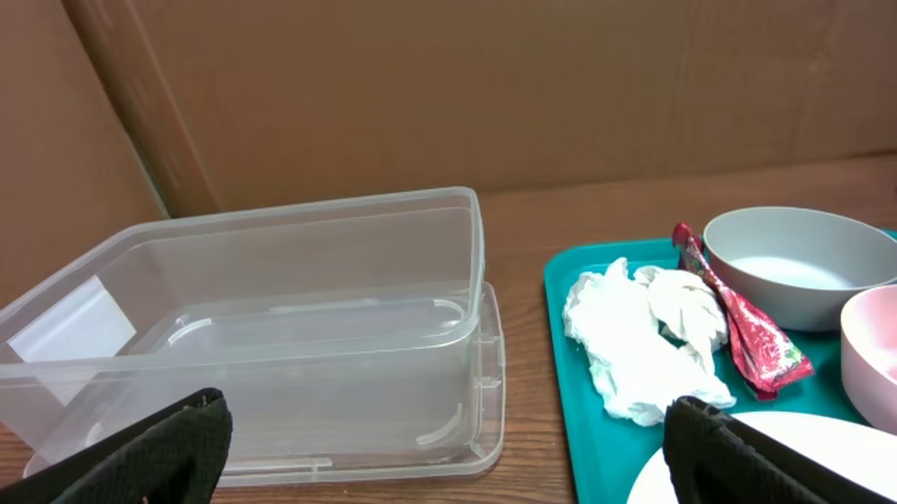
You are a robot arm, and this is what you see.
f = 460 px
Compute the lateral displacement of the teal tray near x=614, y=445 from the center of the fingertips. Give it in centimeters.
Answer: Estimate: 9.6 centimetres right.
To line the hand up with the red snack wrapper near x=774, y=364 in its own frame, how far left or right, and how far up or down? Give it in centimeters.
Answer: Shift 19.6 centimetres right and 10.8 centimetres down.
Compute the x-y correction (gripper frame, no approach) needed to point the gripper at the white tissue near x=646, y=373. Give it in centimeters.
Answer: Move the gripper 12.2 centimetres right and 11.8 centimetres down.
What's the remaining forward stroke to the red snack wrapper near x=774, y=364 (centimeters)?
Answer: Still 14.4 centimetres.
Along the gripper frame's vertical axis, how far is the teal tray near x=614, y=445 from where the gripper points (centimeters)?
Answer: About 14.3 centimetres down.
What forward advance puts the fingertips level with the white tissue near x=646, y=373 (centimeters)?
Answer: 14.9 centimetres in the pointing direction.
